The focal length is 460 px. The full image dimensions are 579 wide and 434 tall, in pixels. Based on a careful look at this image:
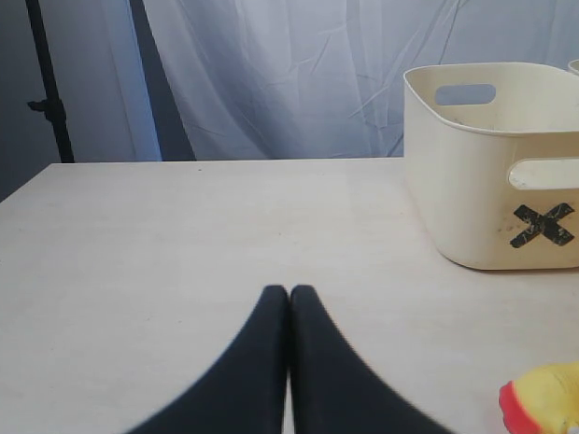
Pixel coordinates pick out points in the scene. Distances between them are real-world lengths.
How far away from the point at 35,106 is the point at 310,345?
0.834 m

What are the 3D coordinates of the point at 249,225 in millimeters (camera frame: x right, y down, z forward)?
(-46, 10, 533)

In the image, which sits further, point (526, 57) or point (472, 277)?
point (526, 57)

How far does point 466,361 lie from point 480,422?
0.050 metres

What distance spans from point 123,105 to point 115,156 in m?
0.130

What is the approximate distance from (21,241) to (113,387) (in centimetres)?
27.3

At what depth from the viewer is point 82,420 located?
1.060ft

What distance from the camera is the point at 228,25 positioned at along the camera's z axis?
78.8 centimetres

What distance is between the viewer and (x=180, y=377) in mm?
350

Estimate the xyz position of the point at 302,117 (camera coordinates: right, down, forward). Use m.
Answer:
(0.023, -0.184, 0.840)

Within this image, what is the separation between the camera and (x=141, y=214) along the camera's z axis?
568 mm

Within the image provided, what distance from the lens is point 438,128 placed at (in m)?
0.407

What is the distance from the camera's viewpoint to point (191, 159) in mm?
1091

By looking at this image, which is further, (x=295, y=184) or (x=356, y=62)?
(x=356, y=62)

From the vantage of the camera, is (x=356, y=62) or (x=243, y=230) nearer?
(x=243, y=230)

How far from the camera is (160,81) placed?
1.032 meters

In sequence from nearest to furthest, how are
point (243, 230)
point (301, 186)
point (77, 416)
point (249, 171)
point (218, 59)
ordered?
point (77, 416), point (243, 230), point (301, 186), point (249, 171), point (218, 59)

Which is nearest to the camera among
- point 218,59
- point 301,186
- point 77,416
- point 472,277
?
point 77,416

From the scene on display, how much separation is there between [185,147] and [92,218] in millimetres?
545

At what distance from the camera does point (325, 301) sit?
1.357ft

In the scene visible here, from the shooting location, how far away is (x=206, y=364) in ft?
1.177

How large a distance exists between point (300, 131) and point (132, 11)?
0.455m

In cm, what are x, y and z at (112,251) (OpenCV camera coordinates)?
(-19.1, 3.7, 50.0)
